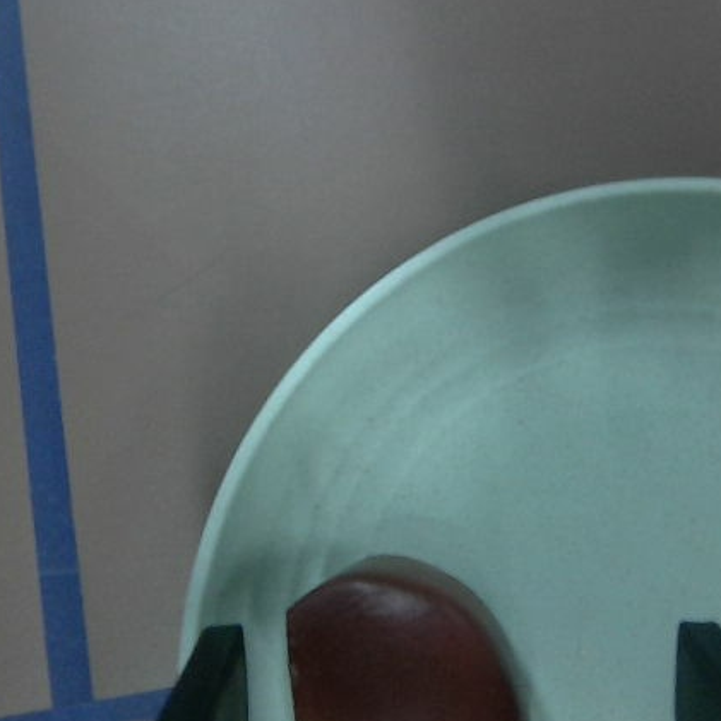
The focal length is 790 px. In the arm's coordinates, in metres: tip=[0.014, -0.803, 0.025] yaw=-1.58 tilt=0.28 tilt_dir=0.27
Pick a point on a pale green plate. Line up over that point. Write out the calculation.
Pale green plate: pixel (639, 405)
Spot straight below the gripper: (456, 650)
Gap right in the picture ≈ 0.042 m
Gap up in the picture ≈ 0.050 m
Picture right, in the arm's axes = (cos(yaw), sin(yaw)) = (cos(-1.58), sin(-1.58)) = (-0.009, -1.000)
Picture up, in the arm's axes = (-sin(yaw), cos(yaw)) = (1.000, -0.009)
Move = gap right × picture right + gap up × picture up = 0.042 × (-0.009, -1.000) + 0.050 × (1.000, -0.009) = (0.050, -0.042) m
New position = tip + move = (0.014, -0.803) + (0.050, -0.042) = (0.064, -0.845) m
Distance to move = √(0.050² + (-0.042)²) = 0.065 m
Lined up before the move (within 0.02 m)? 0.065 ≥ 0.02, so no
